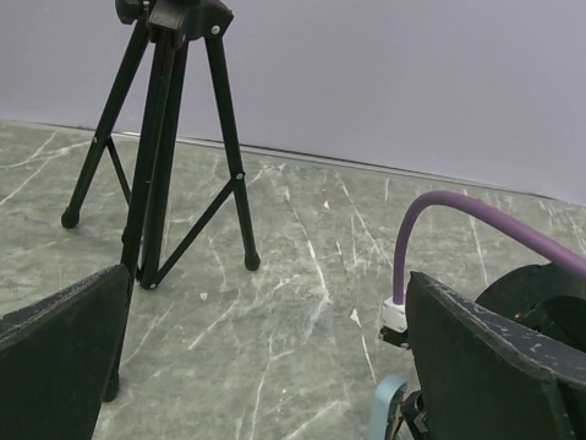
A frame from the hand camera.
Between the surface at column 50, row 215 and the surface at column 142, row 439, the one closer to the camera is the surface at column 142, row 439.
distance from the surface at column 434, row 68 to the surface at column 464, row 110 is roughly 10.0 centimetres
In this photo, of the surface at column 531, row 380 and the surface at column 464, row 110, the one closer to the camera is the surface at column 531, row 380.
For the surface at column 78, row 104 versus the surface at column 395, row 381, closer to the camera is the surface at column 395, row 381.
